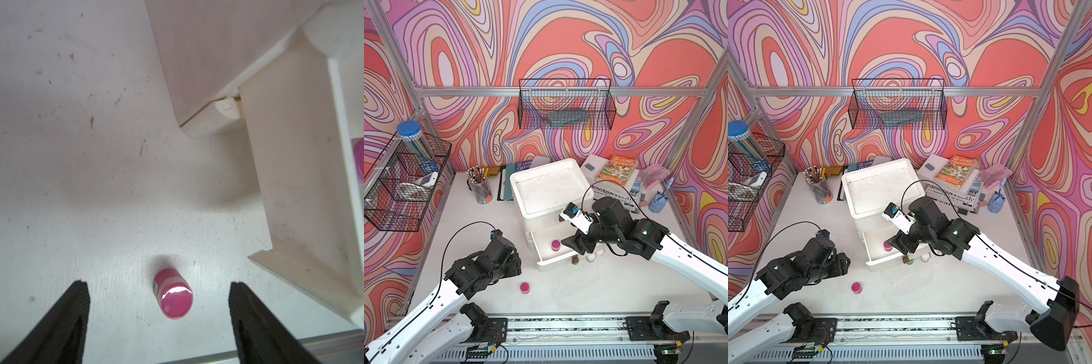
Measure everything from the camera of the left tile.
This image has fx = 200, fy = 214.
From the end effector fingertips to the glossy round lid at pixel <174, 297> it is 11.3 cm.
